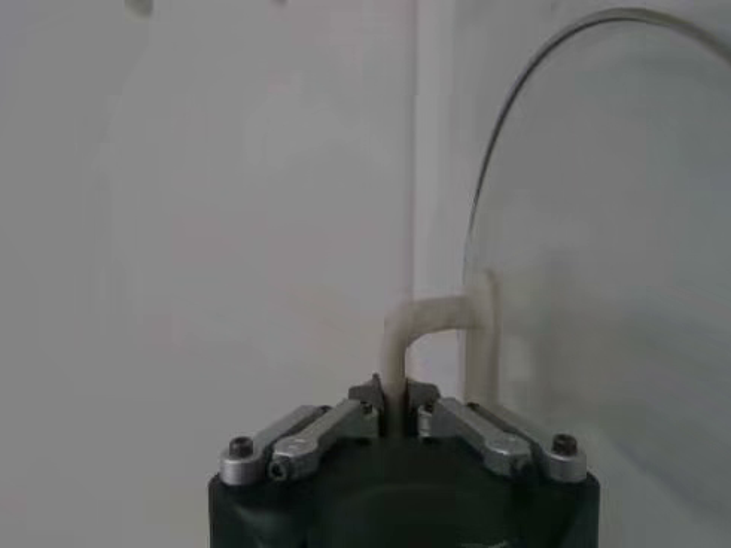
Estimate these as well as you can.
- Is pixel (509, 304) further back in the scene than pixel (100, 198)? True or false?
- false
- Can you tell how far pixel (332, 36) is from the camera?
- around 475 millimeters
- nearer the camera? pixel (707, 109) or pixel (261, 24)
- pixel (707, 109)
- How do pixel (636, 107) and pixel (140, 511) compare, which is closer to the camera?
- pixel (636, 107)
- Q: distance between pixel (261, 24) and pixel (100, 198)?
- around 223 millimeters
